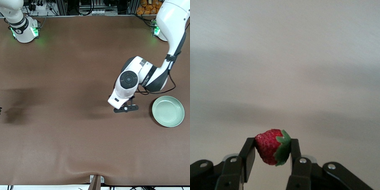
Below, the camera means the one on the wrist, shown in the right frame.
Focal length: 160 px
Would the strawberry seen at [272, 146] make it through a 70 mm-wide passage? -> Yes.
